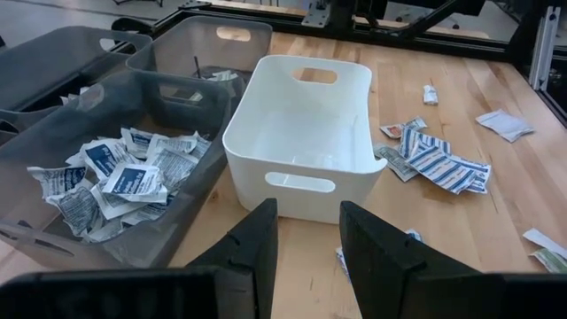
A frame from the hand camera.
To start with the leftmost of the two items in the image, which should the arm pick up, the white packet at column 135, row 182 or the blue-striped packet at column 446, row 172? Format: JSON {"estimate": "the white packet"}
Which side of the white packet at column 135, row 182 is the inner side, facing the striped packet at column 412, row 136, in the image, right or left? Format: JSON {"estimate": "right"}
